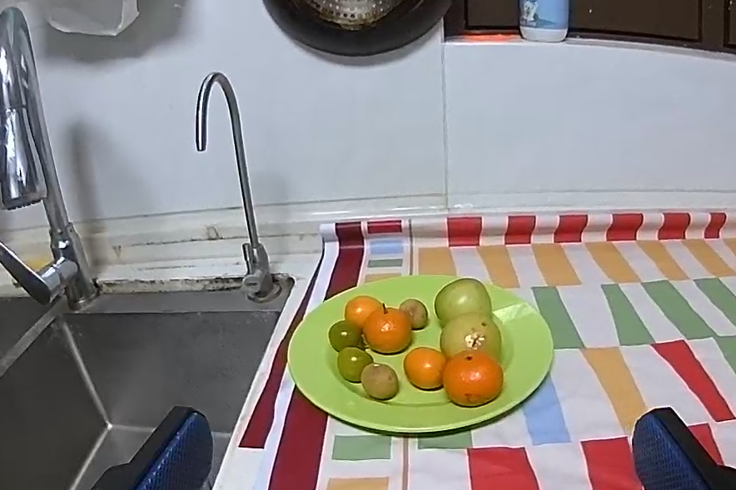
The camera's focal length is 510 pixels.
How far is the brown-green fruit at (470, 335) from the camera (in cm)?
39.3
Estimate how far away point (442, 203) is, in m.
0.636
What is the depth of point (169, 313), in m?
0.554
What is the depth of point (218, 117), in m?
0.579
